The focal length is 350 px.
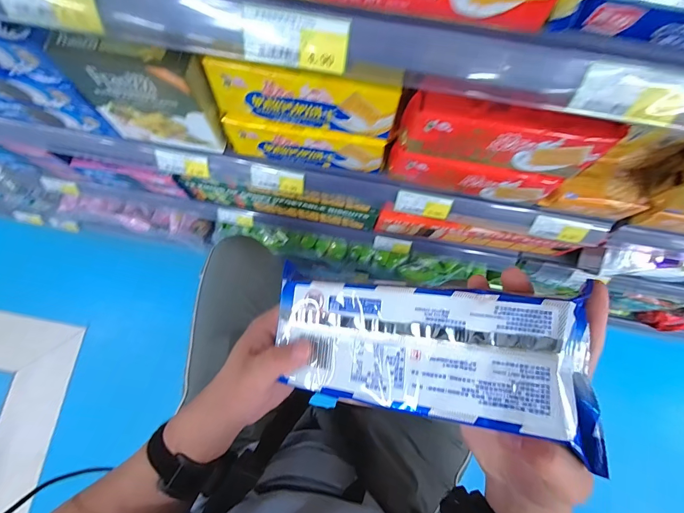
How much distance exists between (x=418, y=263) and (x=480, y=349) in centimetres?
67.5

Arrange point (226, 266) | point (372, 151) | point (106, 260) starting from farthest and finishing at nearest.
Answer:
point (106, 260)
point (226, 266)
point (372, 151)

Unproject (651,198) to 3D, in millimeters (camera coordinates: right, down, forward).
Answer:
(428, -80, 489)

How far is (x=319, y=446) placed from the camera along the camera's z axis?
0.53 metres

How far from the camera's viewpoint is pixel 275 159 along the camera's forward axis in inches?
20.75

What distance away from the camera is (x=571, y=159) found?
41.4 cm

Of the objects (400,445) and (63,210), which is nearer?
(400,445)

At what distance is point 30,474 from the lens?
999mm

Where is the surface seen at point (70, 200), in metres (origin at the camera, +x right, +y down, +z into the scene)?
(-0.750, -0.156, 0.944)

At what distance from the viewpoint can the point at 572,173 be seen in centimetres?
43.5

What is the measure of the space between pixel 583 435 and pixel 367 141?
37.6cm

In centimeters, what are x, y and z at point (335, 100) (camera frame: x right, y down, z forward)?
(-0.7, -18.0, 40.2)

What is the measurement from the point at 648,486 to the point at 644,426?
0.20 m

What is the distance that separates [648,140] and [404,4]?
1.269 feet

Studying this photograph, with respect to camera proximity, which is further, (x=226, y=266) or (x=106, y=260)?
(x=106, y=260)

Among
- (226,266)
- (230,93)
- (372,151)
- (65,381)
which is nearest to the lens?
(230,93)

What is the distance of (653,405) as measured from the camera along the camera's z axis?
1300 millimetres

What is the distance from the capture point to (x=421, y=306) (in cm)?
26.3

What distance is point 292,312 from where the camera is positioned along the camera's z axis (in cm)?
30.1

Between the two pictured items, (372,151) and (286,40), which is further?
(372,151)

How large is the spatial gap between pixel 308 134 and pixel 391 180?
0.477ft

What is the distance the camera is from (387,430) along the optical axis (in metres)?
0.52

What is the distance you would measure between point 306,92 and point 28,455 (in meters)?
1.34
